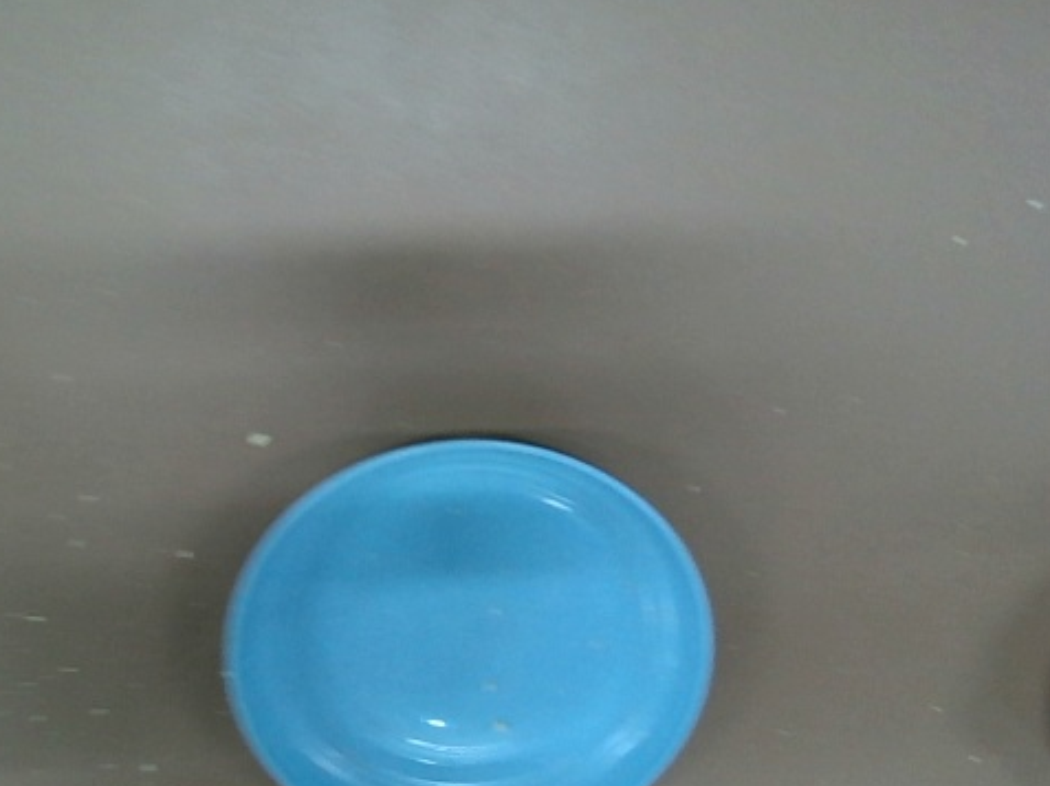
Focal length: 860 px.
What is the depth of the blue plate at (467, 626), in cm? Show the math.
True size ≈ 20.0 cm
Opposite edges: (227, 648), (712, 648)
Size in pixels = 712 - 227 = 485 px
Depth = focal length × true size / size in pixels = 860 × 20.0 / 485 = 35.5 cm
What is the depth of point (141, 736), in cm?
39.3
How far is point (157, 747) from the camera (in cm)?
39.6
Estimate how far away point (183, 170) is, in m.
0.31
